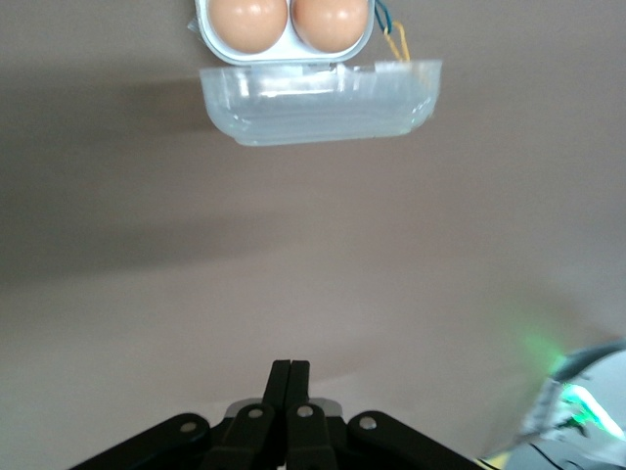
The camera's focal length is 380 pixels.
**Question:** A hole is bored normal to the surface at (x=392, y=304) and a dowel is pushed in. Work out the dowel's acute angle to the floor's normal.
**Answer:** 0 deg

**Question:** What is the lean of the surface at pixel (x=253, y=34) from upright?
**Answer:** 73 deg

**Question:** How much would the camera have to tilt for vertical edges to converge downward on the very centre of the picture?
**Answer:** 35 deg

